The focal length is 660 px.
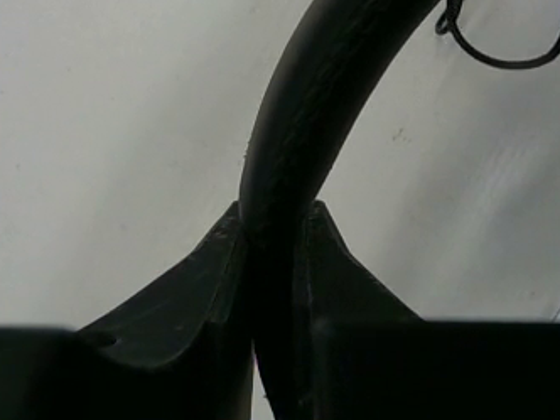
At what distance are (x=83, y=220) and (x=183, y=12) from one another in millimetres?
131

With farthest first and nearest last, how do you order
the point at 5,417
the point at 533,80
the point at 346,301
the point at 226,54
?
1. the point at 226,54
2. the point at 533,80
3. the point at 346,301
4. the point at 5,417

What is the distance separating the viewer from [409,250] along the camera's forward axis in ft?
1.157

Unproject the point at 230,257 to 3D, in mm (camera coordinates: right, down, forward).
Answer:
(-8, 8, 110)

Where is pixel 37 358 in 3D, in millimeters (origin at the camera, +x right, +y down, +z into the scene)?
(-13, 8, 38)

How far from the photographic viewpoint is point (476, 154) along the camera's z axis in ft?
1.121

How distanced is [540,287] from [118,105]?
9.82 inches

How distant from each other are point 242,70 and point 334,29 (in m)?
0.257

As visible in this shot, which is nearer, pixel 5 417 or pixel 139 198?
pixel 5 417

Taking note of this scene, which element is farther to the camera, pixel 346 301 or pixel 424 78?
pixel 424 78

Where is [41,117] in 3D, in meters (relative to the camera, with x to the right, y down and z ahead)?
(-0.138, -0.054, 0.381)

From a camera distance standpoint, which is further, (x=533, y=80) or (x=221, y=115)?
(x=221, y=115)

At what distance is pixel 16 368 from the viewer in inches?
1.39

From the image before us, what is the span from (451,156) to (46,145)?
228mm

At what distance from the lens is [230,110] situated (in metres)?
0.362

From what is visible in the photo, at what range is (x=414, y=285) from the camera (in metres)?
0.354

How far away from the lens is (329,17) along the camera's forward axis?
0.109 m

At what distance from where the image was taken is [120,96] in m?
0.372

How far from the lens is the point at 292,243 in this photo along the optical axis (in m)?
0.121

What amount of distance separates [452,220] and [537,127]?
6.5 centimetres

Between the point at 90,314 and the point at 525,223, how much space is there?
24.6 centimetres

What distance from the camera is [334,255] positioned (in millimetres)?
110

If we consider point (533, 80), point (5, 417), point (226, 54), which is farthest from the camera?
point (226, 54)
